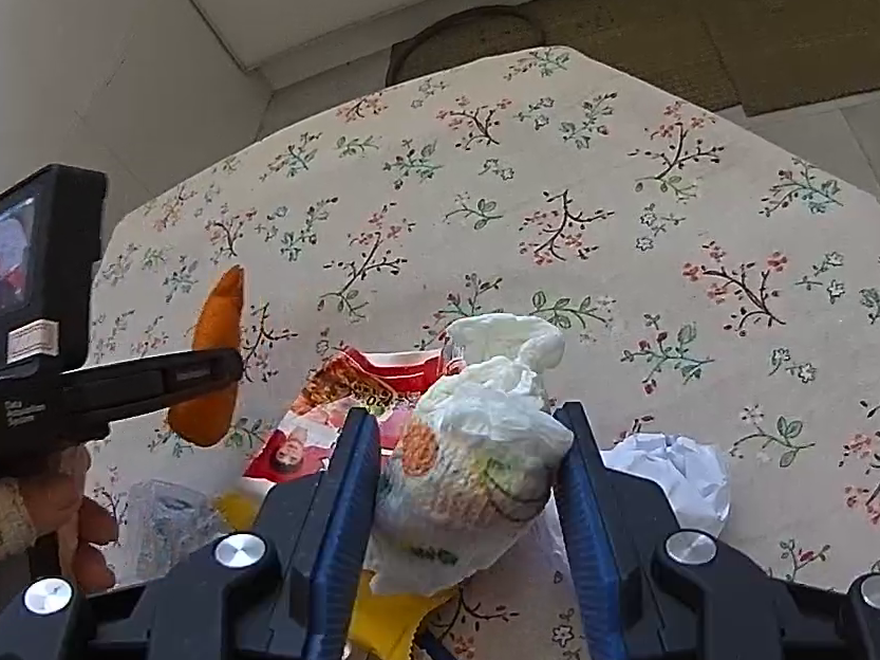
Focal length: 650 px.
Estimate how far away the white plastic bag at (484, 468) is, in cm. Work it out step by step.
Physical size ≈ 2.9 cm
Edges: (404, 431), (547, 497)
Size in pixels = sqrt((547 - 404)^2 + (497 - 431)^2) = 157 px
Depth = focal length * physical size / size in pixels = 650 * 2.9 / 157 = 12.0 cm
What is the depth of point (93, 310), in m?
0.512
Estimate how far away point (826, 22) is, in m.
0.748
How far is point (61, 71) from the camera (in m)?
0.696
